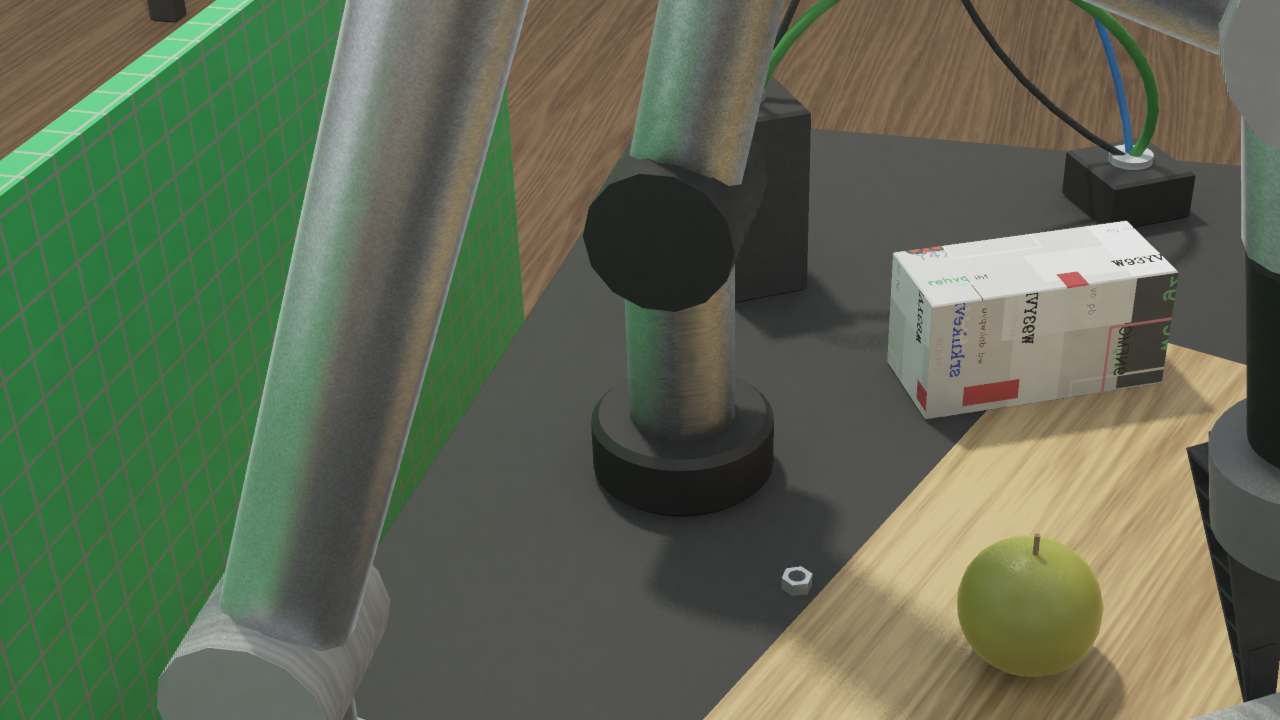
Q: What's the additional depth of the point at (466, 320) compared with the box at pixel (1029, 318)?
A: 15.1 inches
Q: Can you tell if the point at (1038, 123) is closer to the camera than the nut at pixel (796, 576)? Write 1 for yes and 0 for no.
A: 0
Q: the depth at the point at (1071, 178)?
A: 44.8 inches
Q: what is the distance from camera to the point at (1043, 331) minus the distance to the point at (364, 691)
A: 6.0 inches
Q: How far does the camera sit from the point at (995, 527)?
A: 33.6 inches
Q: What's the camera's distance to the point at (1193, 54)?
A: 122.0 inches
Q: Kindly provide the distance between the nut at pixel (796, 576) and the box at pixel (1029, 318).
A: 8.0 inches
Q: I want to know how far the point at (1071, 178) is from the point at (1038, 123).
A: 70.6 inches
